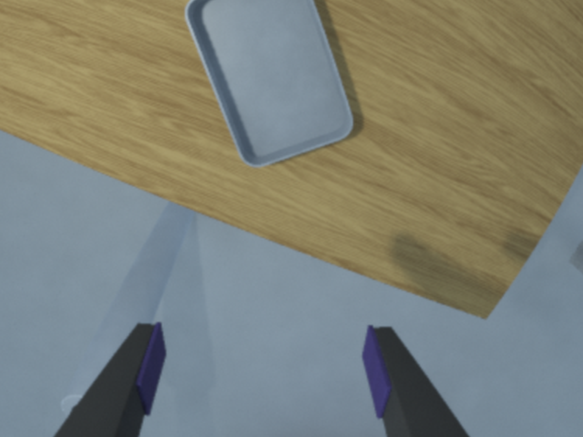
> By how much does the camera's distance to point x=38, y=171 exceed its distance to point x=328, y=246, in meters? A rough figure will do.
0.73 metres
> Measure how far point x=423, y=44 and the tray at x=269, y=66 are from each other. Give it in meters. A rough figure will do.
0.15 metres
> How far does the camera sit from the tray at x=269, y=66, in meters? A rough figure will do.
0.35 metres
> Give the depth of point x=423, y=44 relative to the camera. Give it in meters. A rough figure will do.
0.36 metres
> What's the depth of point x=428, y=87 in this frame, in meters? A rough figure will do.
0.37 metres
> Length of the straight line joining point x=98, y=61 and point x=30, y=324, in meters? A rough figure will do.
1.50 metres
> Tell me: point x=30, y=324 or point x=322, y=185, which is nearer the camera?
point x=322, y=185
